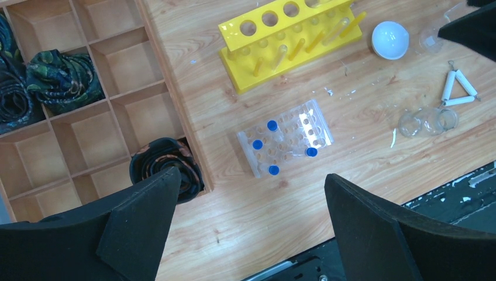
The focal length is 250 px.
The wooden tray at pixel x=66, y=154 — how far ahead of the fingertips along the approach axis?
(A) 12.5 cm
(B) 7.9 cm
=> (A)
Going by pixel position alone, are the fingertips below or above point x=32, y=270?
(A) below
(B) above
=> (B)
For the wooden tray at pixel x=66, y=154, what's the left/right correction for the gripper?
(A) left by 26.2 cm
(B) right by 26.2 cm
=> (A)
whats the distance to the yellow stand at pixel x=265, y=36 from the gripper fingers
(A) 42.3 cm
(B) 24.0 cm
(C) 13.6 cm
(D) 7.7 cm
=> (B)
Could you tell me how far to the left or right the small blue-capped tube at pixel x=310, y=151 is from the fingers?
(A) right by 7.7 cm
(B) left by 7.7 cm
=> (A)
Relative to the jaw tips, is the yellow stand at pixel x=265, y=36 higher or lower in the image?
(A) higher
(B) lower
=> (A)
